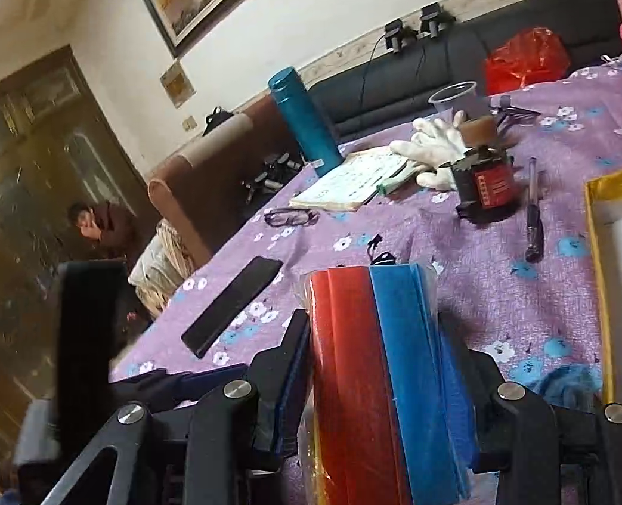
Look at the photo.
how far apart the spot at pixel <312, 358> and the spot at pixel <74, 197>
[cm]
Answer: approx 343.8 cm
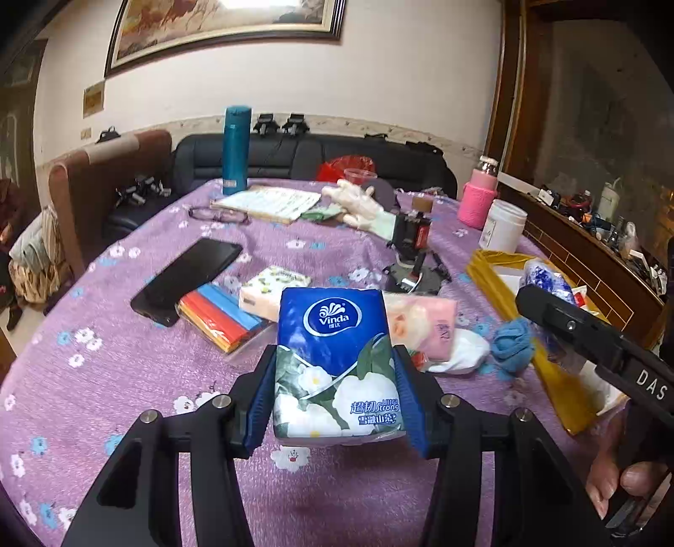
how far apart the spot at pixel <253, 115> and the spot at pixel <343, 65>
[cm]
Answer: approx 68.9 cm
